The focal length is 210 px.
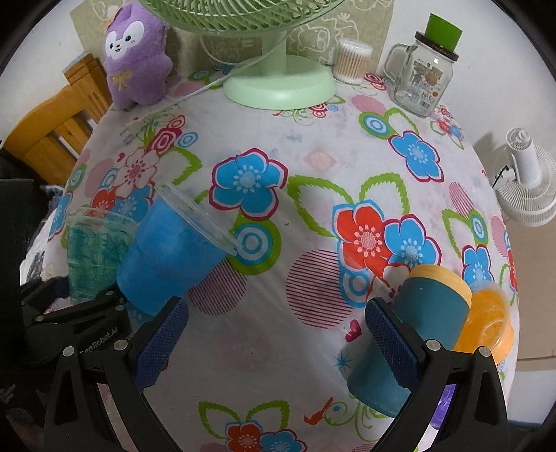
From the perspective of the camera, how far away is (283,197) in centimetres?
19.5

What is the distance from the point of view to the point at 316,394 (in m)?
0.136

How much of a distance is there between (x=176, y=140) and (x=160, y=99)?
0.141 m

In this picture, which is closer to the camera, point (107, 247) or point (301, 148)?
point (107, 247)

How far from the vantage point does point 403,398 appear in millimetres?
88

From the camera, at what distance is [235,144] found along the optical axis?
220 millimetres

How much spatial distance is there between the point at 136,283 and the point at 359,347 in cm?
17.3

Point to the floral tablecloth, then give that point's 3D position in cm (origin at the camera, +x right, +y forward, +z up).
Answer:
[312, 167], at (3.7, 20.8, 7.2)

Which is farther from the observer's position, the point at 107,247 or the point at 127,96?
the point at 127,96

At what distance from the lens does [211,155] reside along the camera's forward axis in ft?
0.708

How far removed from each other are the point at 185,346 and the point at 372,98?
1.308 ft

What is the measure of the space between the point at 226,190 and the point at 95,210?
0.584 ft

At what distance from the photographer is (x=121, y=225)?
144 mm

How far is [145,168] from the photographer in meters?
0.214

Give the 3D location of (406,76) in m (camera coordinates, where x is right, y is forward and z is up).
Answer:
(0.196, 0.208, 0.244)

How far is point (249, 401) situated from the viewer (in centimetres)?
13.4

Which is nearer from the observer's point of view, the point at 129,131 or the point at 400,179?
the point at 400,179

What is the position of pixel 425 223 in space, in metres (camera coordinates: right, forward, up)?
(0.158, 0.186, 0.015)
